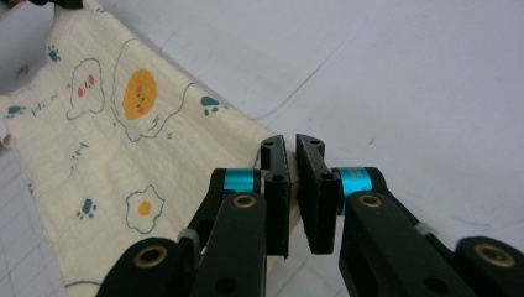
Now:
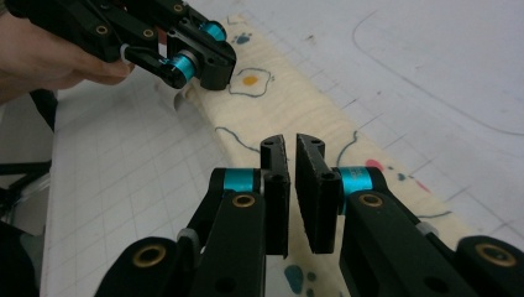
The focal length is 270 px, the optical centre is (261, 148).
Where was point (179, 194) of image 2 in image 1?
[13, 225]
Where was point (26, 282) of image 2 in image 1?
out of view
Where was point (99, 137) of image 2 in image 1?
out of view
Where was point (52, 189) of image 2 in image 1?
out of view
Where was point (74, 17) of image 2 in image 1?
out of view
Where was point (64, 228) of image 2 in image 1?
out of view
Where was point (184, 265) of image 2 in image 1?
on the gripper
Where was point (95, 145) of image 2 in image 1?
out of view
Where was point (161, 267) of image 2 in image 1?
on the gripper
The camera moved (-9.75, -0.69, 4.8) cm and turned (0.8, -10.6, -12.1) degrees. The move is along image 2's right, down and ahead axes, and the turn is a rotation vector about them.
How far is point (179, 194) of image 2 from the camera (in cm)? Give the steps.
Match in image 1: (13, 225)
Lens distortion: small
With the camera's turn undone = (13, 225) rotated by (-0.8, 10.6, 12.1) degrees = (83, 177)
Disparity in x = 83 - 179 = -96 px
Pixels from centre = 83 - 261 = -178 px
Depth = (focal length * move right - pixels from centre * move ahead) / disparity = (270 * (-9.75) - (-178) * 4.8) / (-96) = (-2632.5 - (-854.4)) / (-96) = -1778.1 / (-96) = 18.5 cm
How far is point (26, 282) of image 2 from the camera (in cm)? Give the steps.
Match in image 1: out of view, so can't triangulate
Estimated depth: about 27.1 cm
